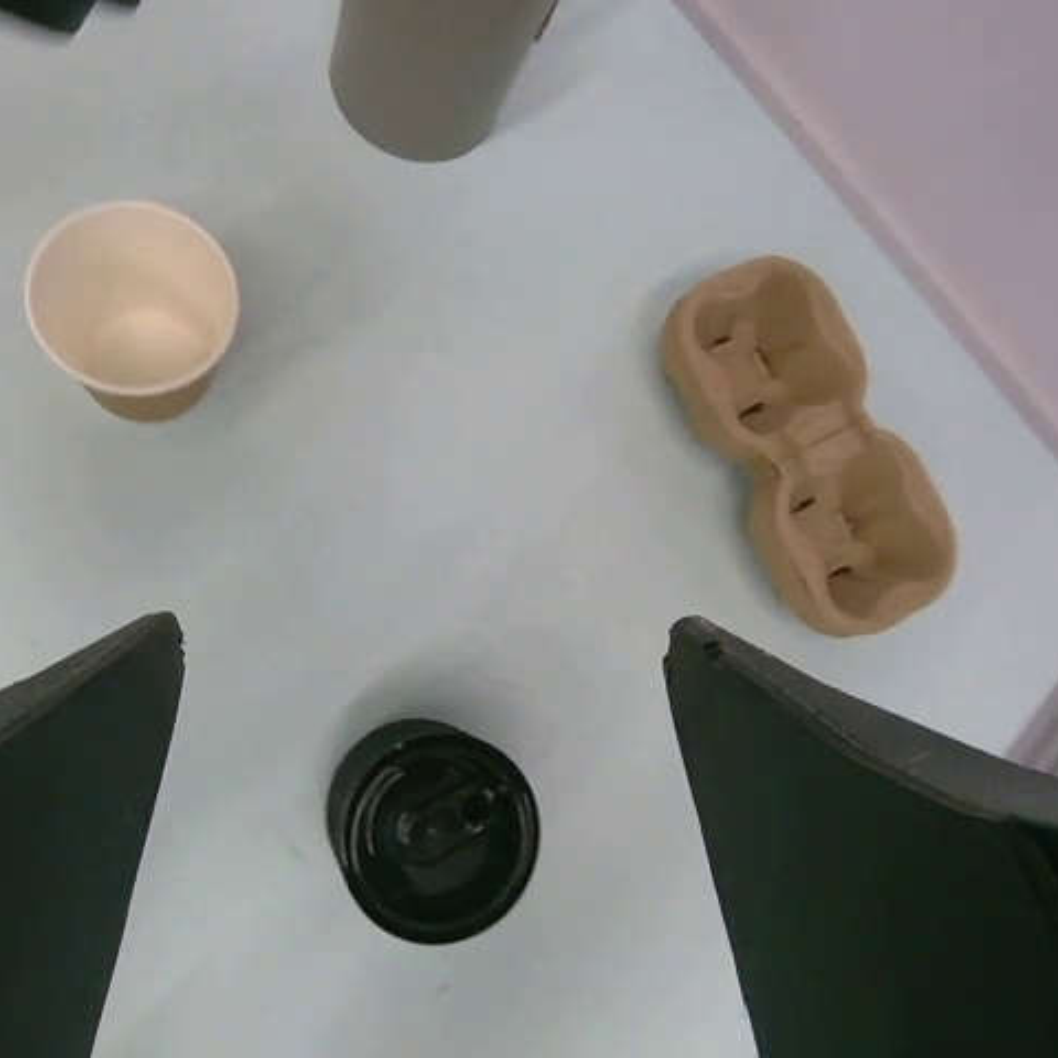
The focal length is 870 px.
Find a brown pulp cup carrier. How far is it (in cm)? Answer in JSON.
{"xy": [810, 444], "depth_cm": 46.5}
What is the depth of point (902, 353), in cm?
57.2
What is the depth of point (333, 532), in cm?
46.0
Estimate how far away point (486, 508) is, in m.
0.482
